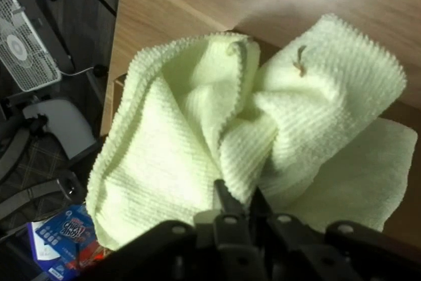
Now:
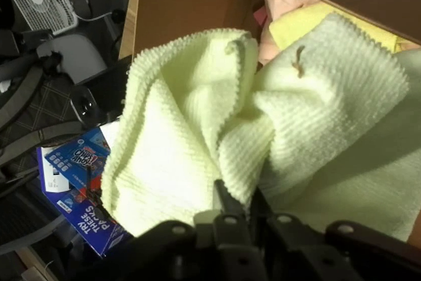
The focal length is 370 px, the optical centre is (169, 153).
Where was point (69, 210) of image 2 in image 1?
[61, 277]
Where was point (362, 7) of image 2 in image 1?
hidden
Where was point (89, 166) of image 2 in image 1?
[78, 238]
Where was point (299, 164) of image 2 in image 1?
moved
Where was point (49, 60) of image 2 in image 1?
[35, 123]
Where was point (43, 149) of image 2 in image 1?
[34, 224]
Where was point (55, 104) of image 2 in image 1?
[42, 163]
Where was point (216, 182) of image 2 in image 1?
moved
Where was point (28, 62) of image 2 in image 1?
[15, 124]
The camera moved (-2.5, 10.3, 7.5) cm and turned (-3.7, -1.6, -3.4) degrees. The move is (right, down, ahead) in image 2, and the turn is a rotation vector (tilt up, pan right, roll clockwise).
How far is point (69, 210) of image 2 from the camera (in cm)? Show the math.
Match in image 1: (61, 277)
Lens distortion: small
Corrected for the turn = (61, 277) rotated by (3.7, 1.6, 3.4) degrees = (68, 244)
Disparity in y = 244 - 210 = 34 px
Pixels from centre = 244 - 153 = 91 px
Depth = (focal length * move down - pixels from centre * move ahead) / disparity = (370 * 10.3 - 91 * 7.5) / 34 = (3811 - 682.5) / 34 = 3128.5 / 34 = 92.0 cm
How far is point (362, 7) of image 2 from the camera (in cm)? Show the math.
Match in image 1: hidden, so can't triangulate
Depth by eye ≈ 26.2 cm
